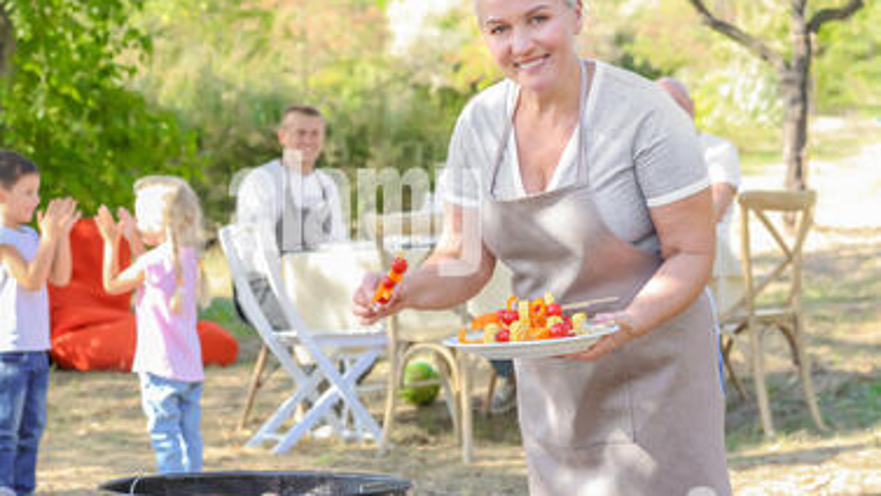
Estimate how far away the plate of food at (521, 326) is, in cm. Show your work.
Endpoints: (443, 342), (617, 330)
Physical size ≈ 30.2 cm
Size in pixels = √((617 − 443)² + (342 − 330)²) = 174 px
Focal length ≈ 1420 px
Distance from the camera = focal length × physical size / size in pixels = 1420 × 30.2 / 174 = 246.5 cm
